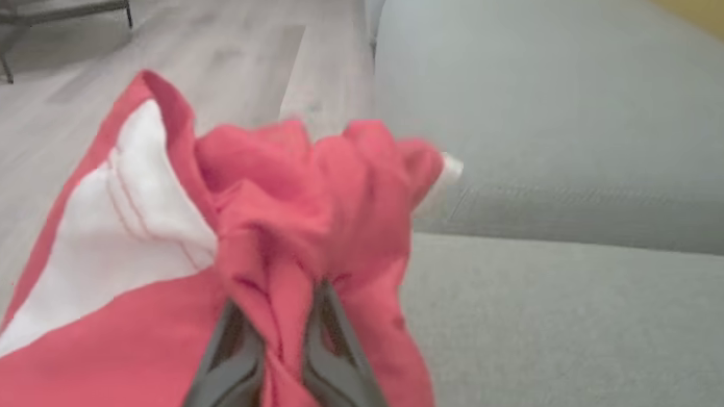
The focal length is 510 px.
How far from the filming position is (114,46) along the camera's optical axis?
192.6cm

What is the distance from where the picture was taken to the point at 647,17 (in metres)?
1.003

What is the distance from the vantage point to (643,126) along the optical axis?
1.950ft

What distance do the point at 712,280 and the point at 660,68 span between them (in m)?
0.467

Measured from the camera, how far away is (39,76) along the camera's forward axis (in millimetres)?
1625

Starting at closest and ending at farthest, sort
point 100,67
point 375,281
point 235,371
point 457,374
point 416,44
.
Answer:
1. point 235,371
2. point 375,281
3. point 457,374
4. point 416,44
5. point 100,67

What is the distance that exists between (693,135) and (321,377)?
0.626 metres

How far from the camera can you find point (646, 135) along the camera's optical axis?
22.92 inches

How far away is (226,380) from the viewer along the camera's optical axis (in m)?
0.072

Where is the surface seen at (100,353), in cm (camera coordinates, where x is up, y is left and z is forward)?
(-3.2, 5.5, 9.8)

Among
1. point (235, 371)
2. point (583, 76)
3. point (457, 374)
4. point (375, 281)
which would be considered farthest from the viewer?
point (583, 76)

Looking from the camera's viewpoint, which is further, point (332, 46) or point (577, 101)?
point (332, 46)

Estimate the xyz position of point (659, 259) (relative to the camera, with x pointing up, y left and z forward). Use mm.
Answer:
(-40, -203, 378)

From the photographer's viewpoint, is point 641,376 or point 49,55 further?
point 49,55

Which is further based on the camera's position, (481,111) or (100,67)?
(100,67)

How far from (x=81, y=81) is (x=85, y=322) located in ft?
5.932

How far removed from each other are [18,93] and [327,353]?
1.824 m

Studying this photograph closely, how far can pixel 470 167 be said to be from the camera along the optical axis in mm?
559

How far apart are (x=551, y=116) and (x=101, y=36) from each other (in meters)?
2.016

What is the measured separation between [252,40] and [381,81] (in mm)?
1166

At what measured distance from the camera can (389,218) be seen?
0.115 m

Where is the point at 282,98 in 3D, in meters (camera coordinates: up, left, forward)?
(0.319, 0.241, 1.558)

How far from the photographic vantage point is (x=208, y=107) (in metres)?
1.475
